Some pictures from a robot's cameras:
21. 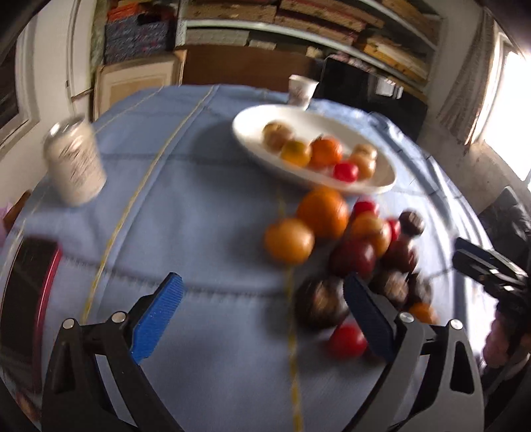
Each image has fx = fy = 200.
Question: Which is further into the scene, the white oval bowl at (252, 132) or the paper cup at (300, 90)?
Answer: paper cup

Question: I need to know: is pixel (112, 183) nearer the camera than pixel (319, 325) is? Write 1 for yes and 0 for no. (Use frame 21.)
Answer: 0

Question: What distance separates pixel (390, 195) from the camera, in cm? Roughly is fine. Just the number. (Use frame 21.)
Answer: 27

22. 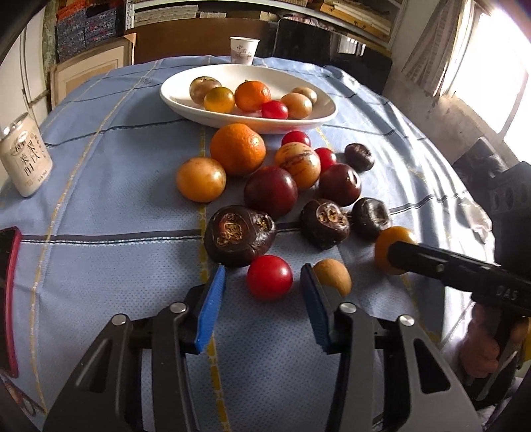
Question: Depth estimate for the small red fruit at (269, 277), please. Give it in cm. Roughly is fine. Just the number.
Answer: 11

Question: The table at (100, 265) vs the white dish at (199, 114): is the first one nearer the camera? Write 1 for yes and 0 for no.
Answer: 1

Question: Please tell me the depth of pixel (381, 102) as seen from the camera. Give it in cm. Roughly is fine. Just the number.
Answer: 45

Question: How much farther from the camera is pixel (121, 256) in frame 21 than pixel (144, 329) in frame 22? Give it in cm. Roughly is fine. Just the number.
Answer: 8

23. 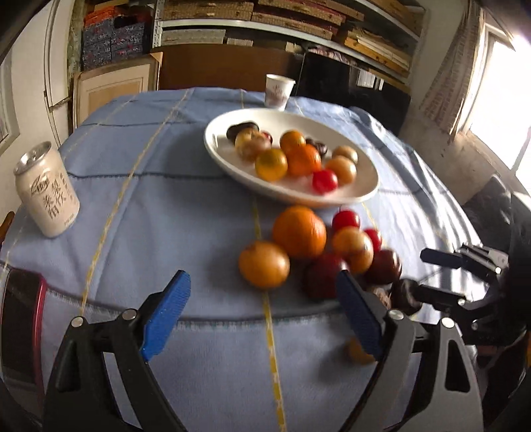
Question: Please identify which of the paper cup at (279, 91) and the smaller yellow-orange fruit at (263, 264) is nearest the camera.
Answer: smaller yellow-orange fruit

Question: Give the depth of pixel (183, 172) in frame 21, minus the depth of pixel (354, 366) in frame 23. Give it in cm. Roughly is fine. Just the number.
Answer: 10

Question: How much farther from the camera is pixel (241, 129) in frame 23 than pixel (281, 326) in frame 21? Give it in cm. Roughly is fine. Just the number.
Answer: 12

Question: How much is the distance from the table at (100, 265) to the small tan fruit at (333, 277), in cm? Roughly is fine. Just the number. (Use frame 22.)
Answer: 16

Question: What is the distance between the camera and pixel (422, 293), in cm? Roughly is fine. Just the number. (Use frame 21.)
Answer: 14

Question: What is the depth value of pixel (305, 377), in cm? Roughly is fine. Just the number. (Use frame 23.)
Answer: 11

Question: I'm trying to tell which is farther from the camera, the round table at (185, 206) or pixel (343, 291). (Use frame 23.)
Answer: round table at (185, 206)

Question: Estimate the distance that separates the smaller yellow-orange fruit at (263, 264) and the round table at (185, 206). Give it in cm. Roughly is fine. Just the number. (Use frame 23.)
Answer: 11

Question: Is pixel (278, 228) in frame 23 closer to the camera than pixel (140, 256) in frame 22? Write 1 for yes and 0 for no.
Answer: 0

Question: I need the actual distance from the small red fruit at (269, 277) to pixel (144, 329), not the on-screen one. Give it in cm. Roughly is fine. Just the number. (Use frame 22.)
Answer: 7

